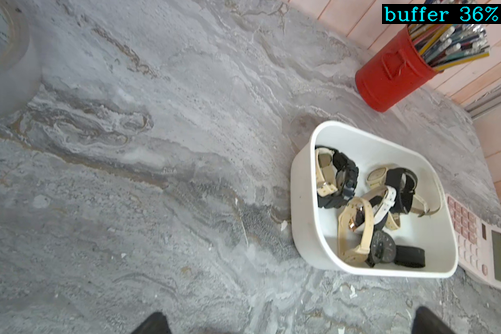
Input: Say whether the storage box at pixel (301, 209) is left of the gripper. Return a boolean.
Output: false
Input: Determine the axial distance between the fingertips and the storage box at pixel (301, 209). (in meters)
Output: Moving straight along its axis, the tool tip reaches the level of the storage box at pixel (301, 209) after 0.171 m.
